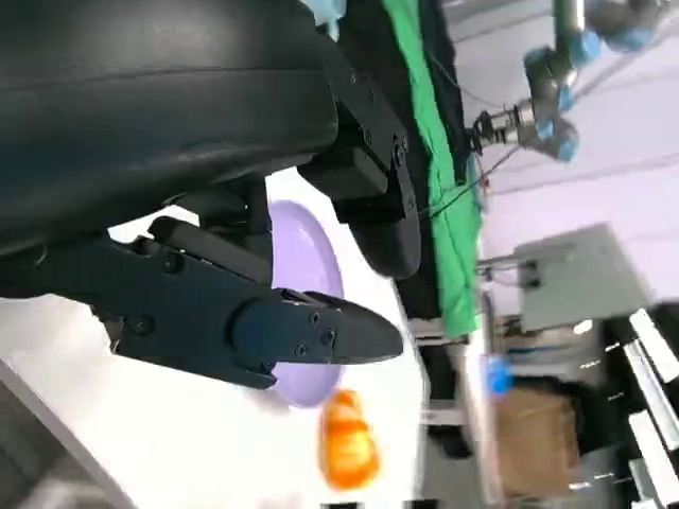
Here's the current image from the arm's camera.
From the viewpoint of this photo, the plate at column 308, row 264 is 45.5 cm away.
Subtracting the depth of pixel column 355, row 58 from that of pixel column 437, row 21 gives 29.0 cm.
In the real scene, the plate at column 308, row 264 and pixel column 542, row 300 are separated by 113.1 cm, point to point.
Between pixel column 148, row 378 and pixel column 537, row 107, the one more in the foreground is pixel column 148, row 378.
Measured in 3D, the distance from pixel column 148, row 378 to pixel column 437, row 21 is 113.4 cm.
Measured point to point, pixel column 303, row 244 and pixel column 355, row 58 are 49.9 cm apart.
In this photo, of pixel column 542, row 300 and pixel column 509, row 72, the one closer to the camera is pixel column 542, row 300.
